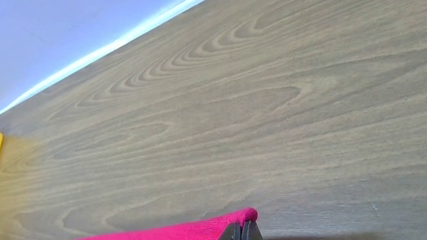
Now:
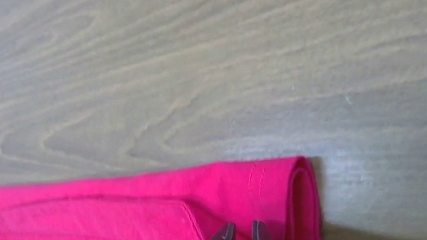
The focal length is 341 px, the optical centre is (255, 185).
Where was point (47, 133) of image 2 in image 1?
[111, 212]
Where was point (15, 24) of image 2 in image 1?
[97, 124]
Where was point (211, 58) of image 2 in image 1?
[265, 166]
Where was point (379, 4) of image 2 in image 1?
[396, 141]
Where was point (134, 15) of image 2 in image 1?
[202, 128]
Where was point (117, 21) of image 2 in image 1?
[187, 130]
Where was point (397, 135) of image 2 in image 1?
[412, 236]
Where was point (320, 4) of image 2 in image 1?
[352, 136]
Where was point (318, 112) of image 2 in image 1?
[350, 214]
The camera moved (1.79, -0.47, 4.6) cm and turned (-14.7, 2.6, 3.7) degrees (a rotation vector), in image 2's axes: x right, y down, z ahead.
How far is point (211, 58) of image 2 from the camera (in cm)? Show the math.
Same point in image 1: (265, 166)
Lens distortion: small
Without the rotation = (265, 166) rotated by (14.7, -2.6, -3.7) degrees = (245, 75)
Shift in x = 245 − 211 = 34 px
Pixels from centre = 245 − 255 = -10 px
Depth = (focal length × move right − pixels from centre × move ahead) / shift = (341 × 1.79 − (-10) × 4.6) / 34 = (610.39 − (-46)) / 34 = 656.39 / 34 = 19.3 cm
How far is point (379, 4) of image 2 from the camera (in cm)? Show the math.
Same point in image 1: (396, 141)
Lens distortion: small
Without the rotation = (396, 141) rotated by (14.7, -2.6, -3.7) degrees = (381, 39)
Shift in y = 39 − 4 = 35 px
Pixels from centre = 39 − 185 = -146 px
Depth = (focal length × move down − pixels from centre × move ahead) / shift = (341 × (-0.47) − (-146) × 4.6) / 35 = (-160.27 − (-671.6)) / 35 = 511.33 / 35 = 14.6 cm
